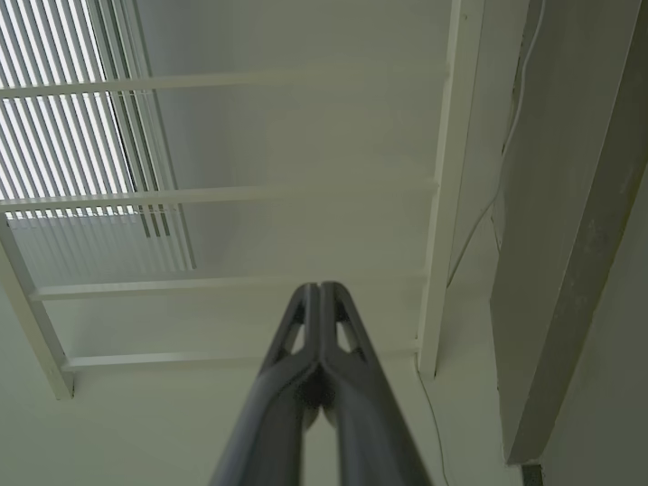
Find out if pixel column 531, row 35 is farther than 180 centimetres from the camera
No.
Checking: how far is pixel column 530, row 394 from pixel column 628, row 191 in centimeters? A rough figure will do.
43 centimetres.
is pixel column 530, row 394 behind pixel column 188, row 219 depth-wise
No.
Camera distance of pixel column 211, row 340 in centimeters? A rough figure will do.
104 centimetres.
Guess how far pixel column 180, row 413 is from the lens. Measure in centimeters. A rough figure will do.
100 centimetres.
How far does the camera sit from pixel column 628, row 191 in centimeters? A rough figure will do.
67 centimetres.
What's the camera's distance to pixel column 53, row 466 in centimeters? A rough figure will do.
95 centimetres.
